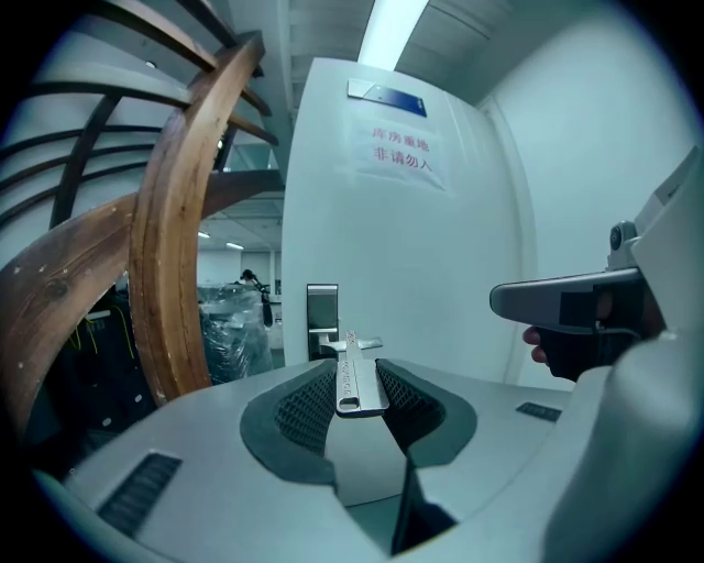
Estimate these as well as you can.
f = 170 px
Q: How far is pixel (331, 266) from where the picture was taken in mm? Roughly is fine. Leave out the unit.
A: 366
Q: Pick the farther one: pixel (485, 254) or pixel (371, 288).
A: pixel (485, 254)
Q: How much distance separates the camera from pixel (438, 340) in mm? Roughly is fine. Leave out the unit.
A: 431
